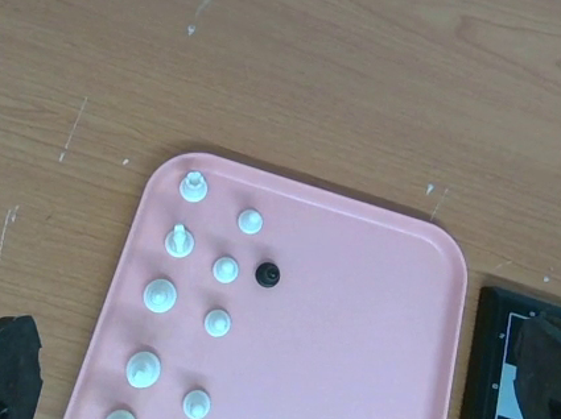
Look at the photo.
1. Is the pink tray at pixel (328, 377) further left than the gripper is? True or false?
False.
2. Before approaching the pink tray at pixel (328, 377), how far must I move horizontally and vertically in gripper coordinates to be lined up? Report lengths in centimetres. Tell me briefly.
Shift 3.1 cm right and 18.5 cm down.
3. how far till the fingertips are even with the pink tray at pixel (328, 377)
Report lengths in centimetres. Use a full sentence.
The forward distance from the fingertips along the gripper's axis to the pink tray at pixel (328, 377) is 16.4 cm.
